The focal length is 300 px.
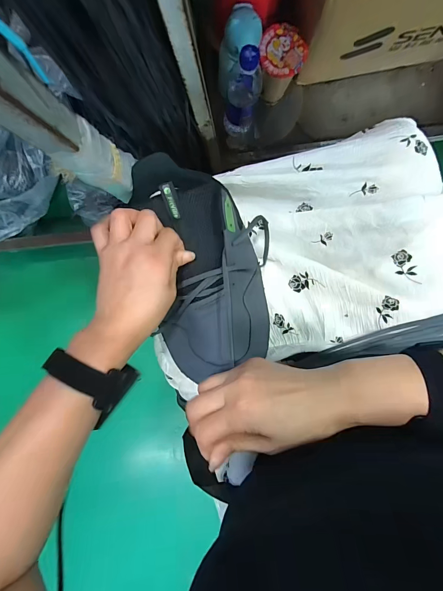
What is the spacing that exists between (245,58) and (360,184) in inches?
11.32

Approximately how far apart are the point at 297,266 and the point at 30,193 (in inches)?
27.33

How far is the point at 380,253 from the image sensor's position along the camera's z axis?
0.362 metres

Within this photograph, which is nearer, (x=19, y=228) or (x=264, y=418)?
(x=264, y=418)

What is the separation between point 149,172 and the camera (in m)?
0.348

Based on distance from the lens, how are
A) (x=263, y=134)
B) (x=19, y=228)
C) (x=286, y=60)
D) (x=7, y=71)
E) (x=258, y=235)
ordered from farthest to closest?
1. (x=19, y=228)
2. (x=263, y=134)
3. (x=286, y=60)
4. (x=258, y=235)
5. (x=7, y=71)

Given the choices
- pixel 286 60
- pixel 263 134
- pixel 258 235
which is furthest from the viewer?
pixel 263 134

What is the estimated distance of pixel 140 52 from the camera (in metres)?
0.337

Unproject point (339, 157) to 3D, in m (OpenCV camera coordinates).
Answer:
(0.150, -0.176, 0.377)

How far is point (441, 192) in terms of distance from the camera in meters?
0.360

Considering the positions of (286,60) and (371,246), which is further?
(286,60)

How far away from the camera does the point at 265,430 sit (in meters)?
0.216

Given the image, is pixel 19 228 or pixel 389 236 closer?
pixel 389 236

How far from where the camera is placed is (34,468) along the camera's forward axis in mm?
220

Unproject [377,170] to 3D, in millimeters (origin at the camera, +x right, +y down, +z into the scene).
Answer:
(190, -152, 360)

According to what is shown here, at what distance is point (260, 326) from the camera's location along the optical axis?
38.0 centimetres

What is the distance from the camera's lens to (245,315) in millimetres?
362

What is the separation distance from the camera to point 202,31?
0.633m

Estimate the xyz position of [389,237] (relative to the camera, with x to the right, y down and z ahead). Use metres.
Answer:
(0.203, -0.069, 0.356)

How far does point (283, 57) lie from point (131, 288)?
558mm

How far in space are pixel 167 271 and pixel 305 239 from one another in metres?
0.220

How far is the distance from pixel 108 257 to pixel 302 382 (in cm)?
20.7

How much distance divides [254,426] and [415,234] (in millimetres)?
295
